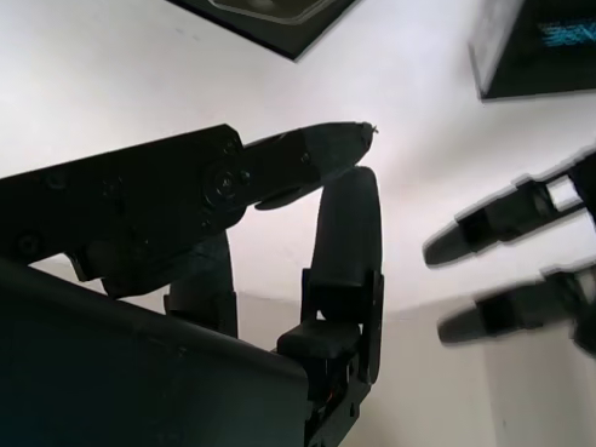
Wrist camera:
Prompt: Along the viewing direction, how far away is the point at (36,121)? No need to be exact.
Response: It's roughly 34 cm from the lens.

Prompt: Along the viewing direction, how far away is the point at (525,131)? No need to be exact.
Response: It's roughly 37 cm from the lens.

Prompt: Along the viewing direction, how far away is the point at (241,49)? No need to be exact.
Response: It's roughly 28 cm from the lens.

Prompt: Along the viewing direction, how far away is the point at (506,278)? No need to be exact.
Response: It's roughly 74 cm from the lens.

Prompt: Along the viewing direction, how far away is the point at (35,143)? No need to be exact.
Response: It's roughly 37 cm from the lens.

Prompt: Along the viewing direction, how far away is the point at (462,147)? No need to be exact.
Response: It's roughly 39 cm from the lens.

